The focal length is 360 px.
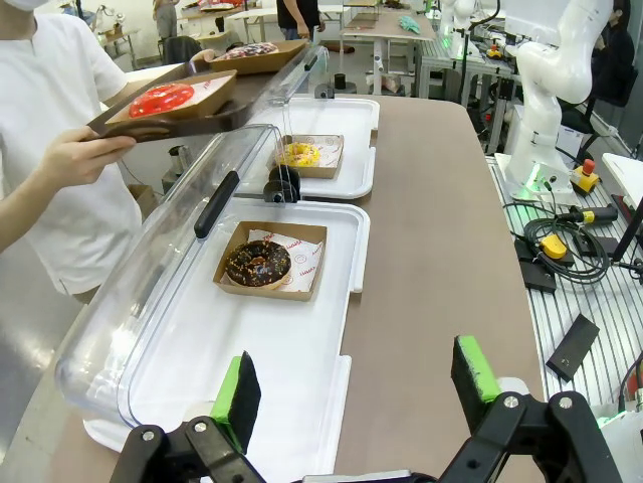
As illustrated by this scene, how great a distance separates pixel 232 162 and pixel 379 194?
330 mm

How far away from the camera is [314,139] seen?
2.564 feet

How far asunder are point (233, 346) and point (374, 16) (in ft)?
8.78

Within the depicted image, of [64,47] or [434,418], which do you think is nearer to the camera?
[434,418]

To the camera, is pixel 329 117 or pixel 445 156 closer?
pixel 445 156

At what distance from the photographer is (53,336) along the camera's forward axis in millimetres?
1439

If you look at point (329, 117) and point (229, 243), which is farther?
point (329, 117)

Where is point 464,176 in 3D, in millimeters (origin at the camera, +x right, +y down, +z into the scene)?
(299, -145, 706)

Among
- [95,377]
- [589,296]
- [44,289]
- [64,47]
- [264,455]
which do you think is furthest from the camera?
[44,289]

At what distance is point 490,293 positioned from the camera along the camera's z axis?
49.1cm

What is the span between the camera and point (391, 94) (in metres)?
2.35

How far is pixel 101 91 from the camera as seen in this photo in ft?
2.03

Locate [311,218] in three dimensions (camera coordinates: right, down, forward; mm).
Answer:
(-14, -45, 593)

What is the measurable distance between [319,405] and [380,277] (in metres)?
0.21

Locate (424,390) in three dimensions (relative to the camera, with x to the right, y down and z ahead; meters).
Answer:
(0.122, 0.170, 0.394)

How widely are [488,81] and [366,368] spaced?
2737 mm

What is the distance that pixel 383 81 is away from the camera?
2366 millimetres

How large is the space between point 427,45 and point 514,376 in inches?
98.60

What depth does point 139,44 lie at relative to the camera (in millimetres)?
3780

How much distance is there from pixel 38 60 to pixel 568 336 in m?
1.07

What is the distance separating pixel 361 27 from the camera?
200.8 centimetres

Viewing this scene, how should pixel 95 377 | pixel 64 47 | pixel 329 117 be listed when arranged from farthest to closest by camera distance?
1. pixel 329 117
2. pixel 64 47
3. pixel 95 377

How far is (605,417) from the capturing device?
1.396ft
